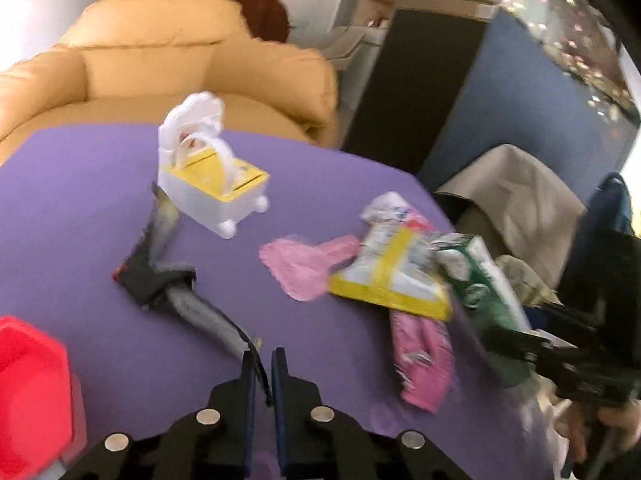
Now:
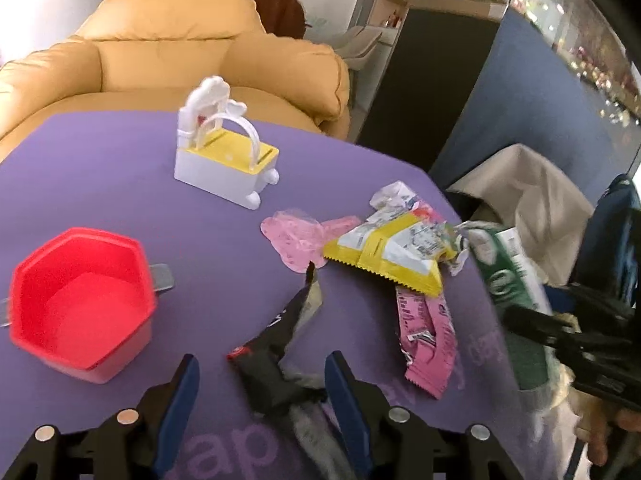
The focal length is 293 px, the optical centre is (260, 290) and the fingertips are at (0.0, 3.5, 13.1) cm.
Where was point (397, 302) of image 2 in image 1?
[393, 323]
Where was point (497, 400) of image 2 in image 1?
[493, 410]
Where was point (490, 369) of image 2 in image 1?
[487, 380]
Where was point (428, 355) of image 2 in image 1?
[425, 375]
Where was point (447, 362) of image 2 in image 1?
[444, 379]
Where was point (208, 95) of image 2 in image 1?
[189, 113]
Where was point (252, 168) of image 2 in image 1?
[226, 195]
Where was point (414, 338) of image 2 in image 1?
[410, 358]
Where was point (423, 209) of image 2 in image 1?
[415, 220]
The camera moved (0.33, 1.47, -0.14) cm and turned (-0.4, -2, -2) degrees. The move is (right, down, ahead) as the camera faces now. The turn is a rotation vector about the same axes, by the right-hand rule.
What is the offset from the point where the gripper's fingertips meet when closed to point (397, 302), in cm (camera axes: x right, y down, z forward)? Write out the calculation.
Match in image 1: (393, 323)
Lens distortion: too large to triangulate
Depth by eye ~ 15.4 cm
Right of the camera ~ 7.9 cm
Down from the camera ~ 0.7 cm
From the fingertips = (right, down, depth) - fingertips = (7.9, 0.7, 15.4) - (0.0, 3.5, 13.1) = (7.9, -2.8, 2.3) cm
If I closed now, would that point be between the fingertips? no
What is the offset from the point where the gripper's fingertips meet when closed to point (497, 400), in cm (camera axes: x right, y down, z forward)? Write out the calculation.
Match in image 1: (493, 410)
Lens distortion: too large to triangulate
Depth by eye ~ 15.6 cm
Right of the camera ~ 18.1 cm
Down from the camera ~ 8.4 cm
From the fingertips = (right, down, depth) - fingertips = (18.1, 8.4, 15.6) - (0.0, 3.5, 13.1) = (18.1, 4.9, 2.5) cm
If I closed now, would that point be between the fingertips? no
